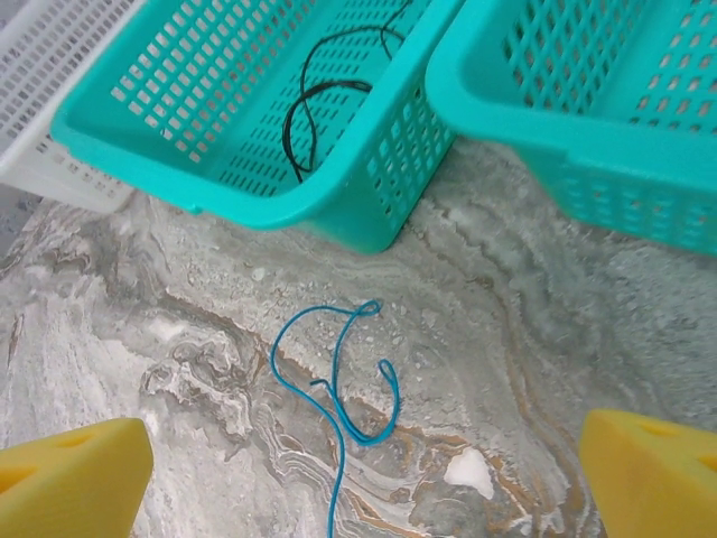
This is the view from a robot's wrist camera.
> Point (439, 283) is less than 9.5 cm from camera, true?
no
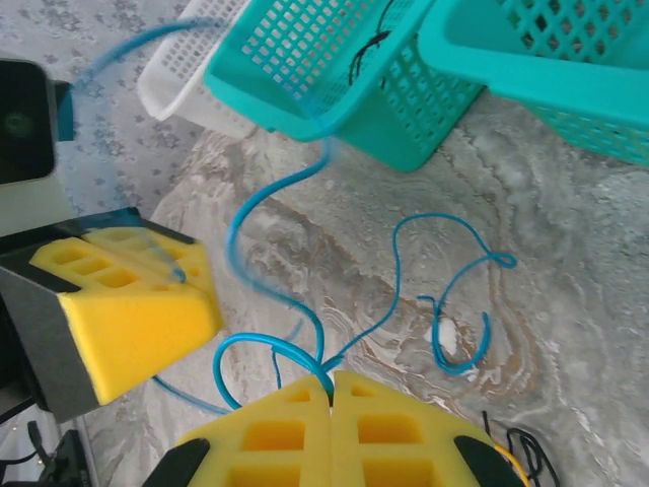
> Point (192, 380) is less than 60 cm from camera, true?
yes
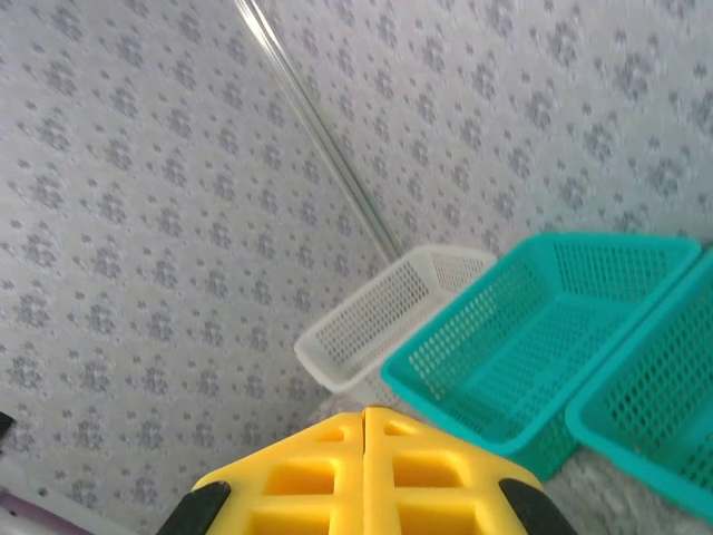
> Point (481, 136) is less than 200 cm from camera, true?
yes
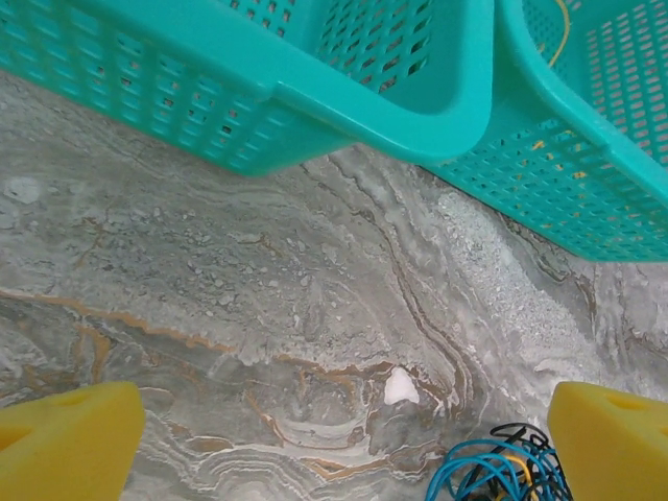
> Point (402, 289) is less than 40 cm from camera, true?
yes
